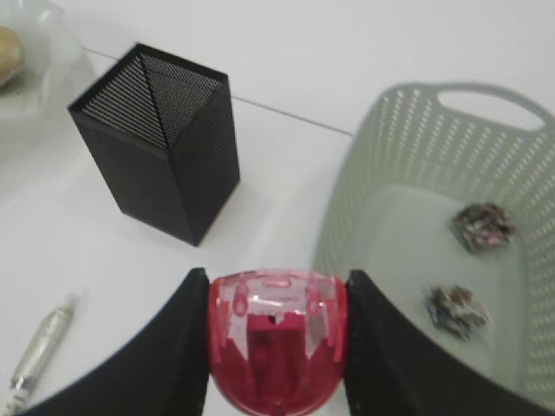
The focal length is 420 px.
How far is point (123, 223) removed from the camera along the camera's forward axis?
33.3 centimetres

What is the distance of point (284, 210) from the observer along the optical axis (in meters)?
0.341

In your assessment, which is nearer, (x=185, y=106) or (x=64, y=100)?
(x=185, y=106)

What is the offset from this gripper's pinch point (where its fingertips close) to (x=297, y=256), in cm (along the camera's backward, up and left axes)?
(-19.6, -2.3, -1.5)

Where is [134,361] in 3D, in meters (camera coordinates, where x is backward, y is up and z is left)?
(-0.074, -0.029, 0.025)

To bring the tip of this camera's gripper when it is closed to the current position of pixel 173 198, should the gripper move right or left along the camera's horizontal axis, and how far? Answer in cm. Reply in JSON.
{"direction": "left", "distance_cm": 6.7}

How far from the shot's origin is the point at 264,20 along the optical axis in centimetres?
48.7

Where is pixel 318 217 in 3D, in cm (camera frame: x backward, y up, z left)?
(-33.8, -2.0, -3.2)

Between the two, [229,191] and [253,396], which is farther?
[229,191]

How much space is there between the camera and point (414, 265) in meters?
0.312

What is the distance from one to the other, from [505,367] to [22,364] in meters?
0.304

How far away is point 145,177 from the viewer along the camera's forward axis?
0.894ft

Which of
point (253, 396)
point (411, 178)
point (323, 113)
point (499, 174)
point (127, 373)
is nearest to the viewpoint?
point (127, 373)

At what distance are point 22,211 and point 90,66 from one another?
0.179 m

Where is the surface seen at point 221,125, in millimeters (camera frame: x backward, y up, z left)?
(-283, 44, 38)

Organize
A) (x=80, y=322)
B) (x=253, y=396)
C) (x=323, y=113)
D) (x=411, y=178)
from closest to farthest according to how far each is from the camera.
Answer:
(x=253, y=396) → (x=80, y=322) → (x=411, y=178) → (x=323, y=113)

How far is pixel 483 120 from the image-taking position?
0.977ft

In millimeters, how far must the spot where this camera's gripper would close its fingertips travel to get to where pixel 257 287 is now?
19

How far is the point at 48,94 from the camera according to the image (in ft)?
1.353

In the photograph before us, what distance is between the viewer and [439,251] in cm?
31.9

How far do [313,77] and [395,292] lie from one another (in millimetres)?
232

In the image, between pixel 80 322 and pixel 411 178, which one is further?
pixel 411 178

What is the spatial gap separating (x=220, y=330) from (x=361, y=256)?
0.231 meters

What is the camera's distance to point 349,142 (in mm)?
382

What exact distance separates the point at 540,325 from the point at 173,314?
0.268 m

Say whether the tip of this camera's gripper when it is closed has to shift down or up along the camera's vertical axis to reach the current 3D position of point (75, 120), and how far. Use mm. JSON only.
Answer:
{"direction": "up", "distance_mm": 68}

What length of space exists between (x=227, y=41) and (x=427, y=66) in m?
0.212
